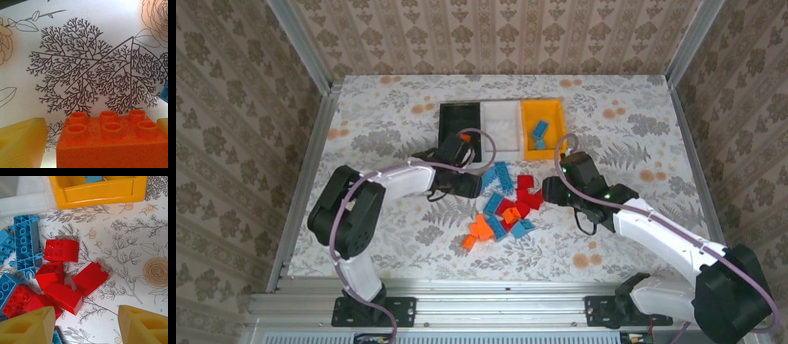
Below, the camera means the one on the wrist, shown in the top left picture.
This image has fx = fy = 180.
Q: Looking at this frame, how far are the fingertips from the orange brick at (112, 141)? Tell me briefly.
A: The gap between the jaw tips and the orange brick at (112, 141) is about 2.0 cm.
